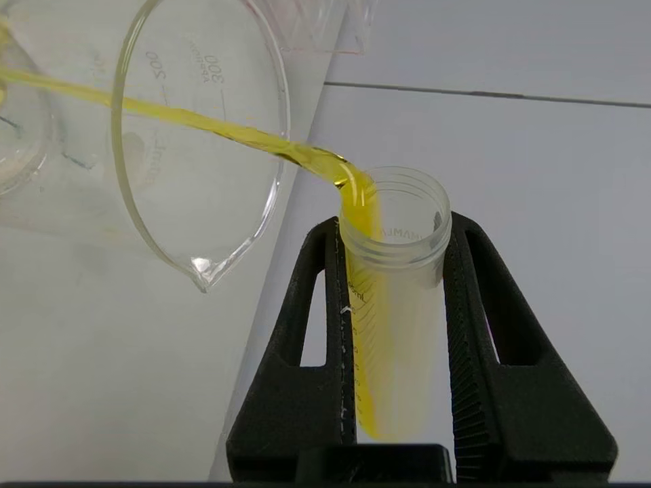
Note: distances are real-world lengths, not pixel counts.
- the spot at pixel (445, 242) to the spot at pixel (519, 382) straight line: 2.2 in
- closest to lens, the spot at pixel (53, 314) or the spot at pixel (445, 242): The spot at pixel (445, 242)
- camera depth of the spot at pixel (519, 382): 3.8 in
